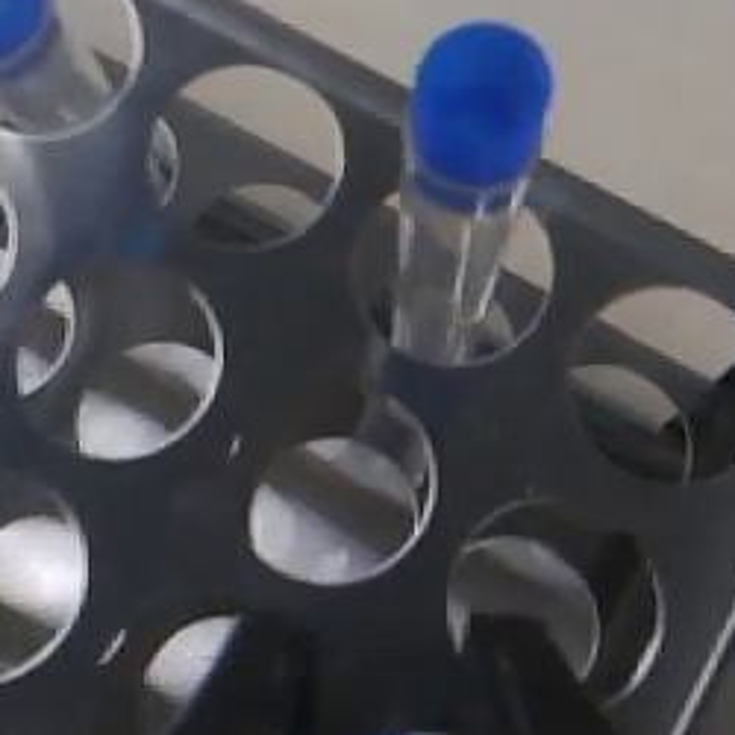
The breadth of the blue-capped tube at pixel 480,83 is about 0.4 inches.
In this image, the depth of the blue-capped tube at pixel 480,83 is roughly 4.8 inches.
